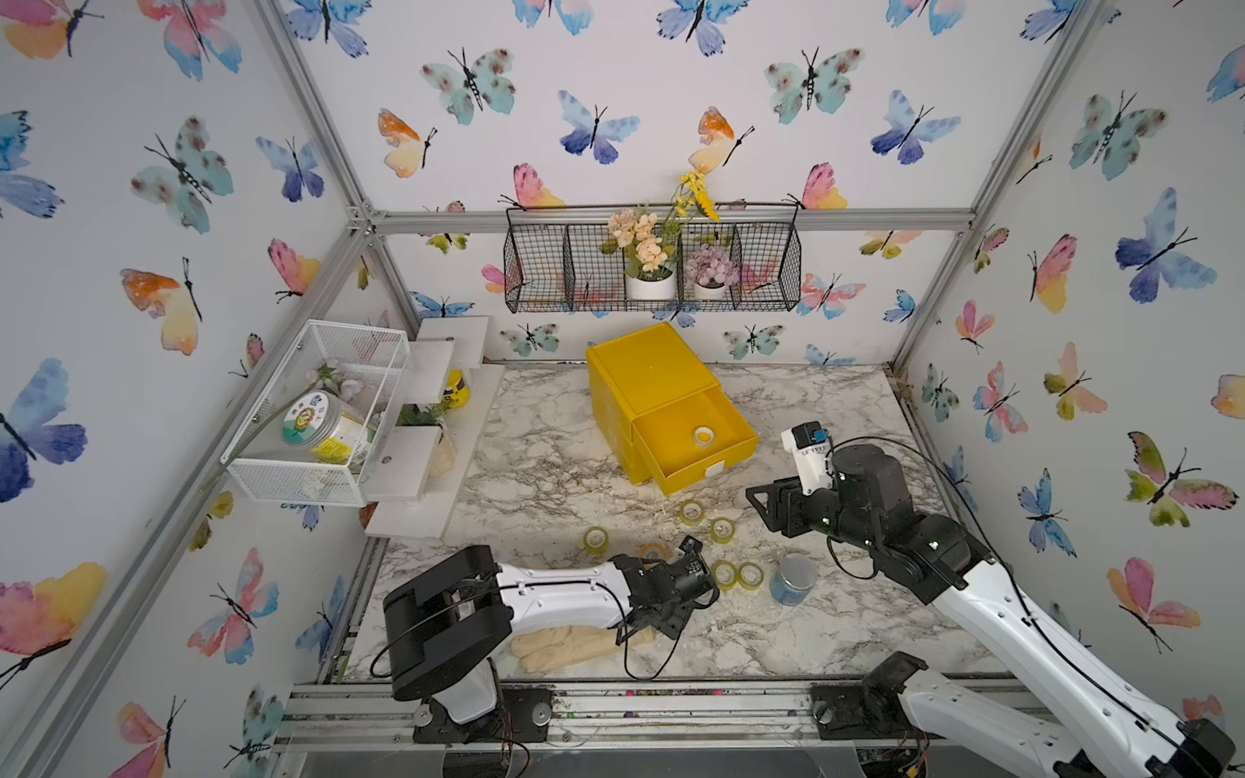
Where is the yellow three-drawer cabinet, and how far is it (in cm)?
(664, 413), 85.5 cm
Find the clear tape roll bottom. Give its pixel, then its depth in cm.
(704, 436), 90.0 cm
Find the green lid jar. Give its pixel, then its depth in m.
(318, 418), 0.640 m
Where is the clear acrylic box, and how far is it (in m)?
(310, 434), 0.632 m
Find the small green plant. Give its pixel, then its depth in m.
(415, 414), 0.986 m
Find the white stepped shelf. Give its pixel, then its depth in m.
(423, 468), 0.855 m
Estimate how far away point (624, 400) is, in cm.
87.7
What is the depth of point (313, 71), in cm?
78.1
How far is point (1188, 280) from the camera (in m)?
0.59
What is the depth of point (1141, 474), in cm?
65.1
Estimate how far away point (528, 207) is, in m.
0.96
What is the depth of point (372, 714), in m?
0.77
